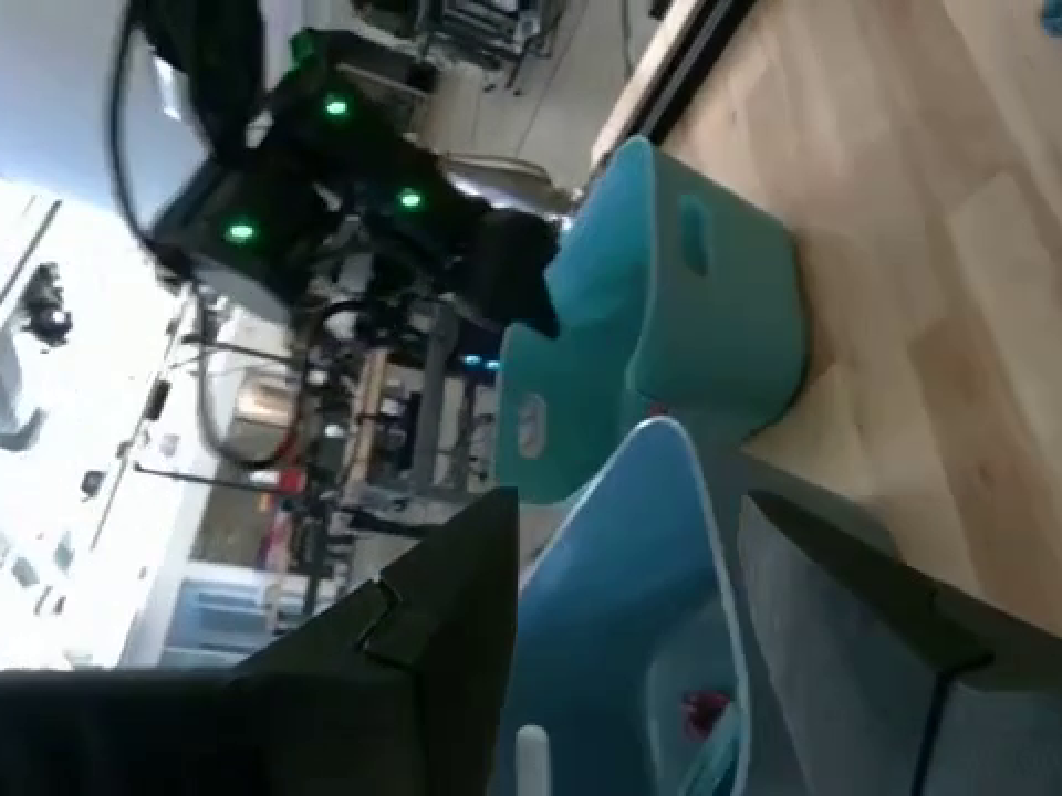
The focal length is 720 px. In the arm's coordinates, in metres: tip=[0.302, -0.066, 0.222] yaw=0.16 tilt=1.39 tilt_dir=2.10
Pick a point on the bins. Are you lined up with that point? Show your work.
Bins: at (693, 288)
Going straight down, the gripper lands: right of the image
Offset right in the image ≈ -0.097 m
Offset up in the image ≈ 0.261 m
Image right, in the arm's axes = (cos(yaw), sin(yaw)) = (cos(0.16), sin(0.16)) = (0.987, 0.159)
Image up, in the arm's axes = (-sin(yaw), cos(yaw)) = (-0.159, 0.987)
Move = offset right × image right + offset up × image up = -0.097 × (0.987, 0.159) + 0.261 × (-0.159, 0.987) = (-0.137, 0.242) m
Target = tip + move = (0.302, -0.066) + (-0.137, 0.242) = (0.165, 0.176) m
Distance to move = √((-0.137)² + 0.242²) = 0.278 m
Lined up (within 0.02 m)? 0.278 ≥ 0.02, so no
